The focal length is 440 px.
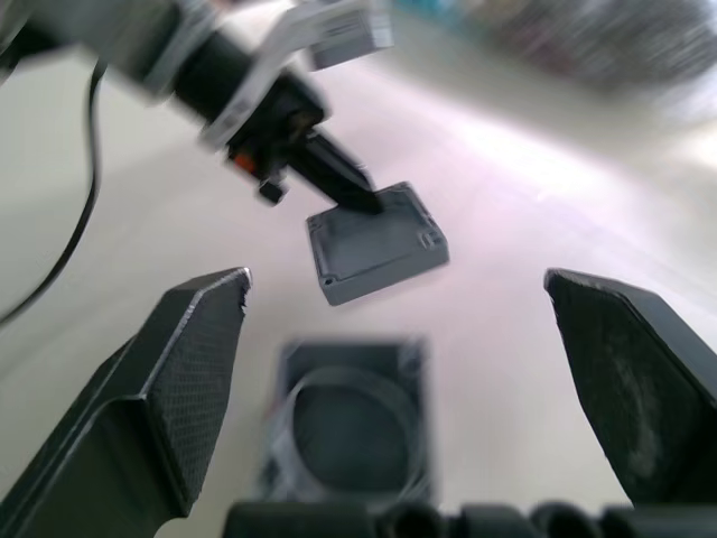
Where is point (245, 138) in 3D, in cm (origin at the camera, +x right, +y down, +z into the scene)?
(-6.1, -6.9, 23.8)

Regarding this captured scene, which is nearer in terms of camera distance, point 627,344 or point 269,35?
point 627,344

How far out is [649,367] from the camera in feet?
0.216

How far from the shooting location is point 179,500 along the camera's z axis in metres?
0.068

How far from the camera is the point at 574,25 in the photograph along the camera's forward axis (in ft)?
1.227

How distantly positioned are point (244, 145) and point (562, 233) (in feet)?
0.753

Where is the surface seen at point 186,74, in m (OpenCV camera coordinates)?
(-0.083, -0.093, 0.210)

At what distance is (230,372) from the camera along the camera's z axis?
0.293 feet

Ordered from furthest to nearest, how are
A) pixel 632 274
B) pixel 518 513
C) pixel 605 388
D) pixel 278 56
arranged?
pixel 632 274, pixel 278 56, pixel 605 388, pixel 518 513

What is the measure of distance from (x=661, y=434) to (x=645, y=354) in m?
0.012

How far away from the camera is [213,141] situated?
0.228 metres

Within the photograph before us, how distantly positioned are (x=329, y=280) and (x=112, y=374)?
6.84 inches

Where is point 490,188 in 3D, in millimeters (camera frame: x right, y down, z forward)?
(107, -63, 359)

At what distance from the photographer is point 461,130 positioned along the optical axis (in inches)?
16.07

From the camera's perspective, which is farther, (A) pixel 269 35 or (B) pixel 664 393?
(A) pixel 269 35

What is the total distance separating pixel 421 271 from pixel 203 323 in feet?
0.581

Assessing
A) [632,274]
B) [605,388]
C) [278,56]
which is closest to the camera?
[605,388]

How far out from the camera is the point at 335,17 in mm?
205

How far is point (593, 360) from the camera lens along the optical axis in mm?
82

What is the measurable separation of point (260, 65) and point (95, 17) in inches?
2.75

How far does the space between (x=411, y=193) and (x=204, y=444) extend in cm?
21.7

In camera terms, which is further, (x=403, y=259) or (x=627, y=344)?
(x=403, y=259)

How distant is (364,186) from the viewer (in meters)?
0.261
